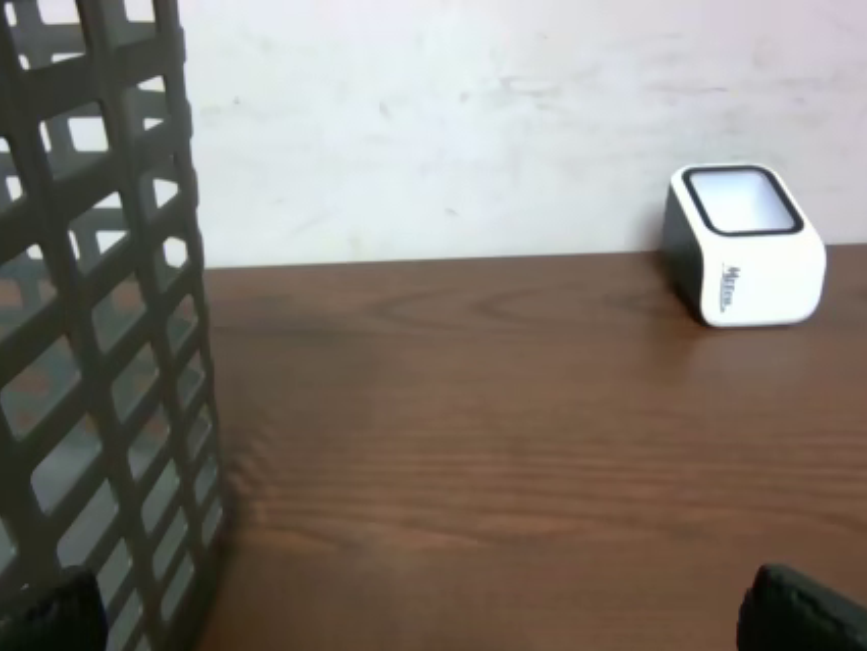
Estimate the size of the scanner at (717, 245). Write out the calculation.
True span ~ 12.7 cm
Edges: (659, 245), (823, 245)
Apparent span = 823 - 659 = 164 px
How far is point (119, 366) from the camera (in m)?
0.18
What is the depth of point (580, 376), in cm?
44.2
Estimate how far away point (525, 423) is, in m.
0.40
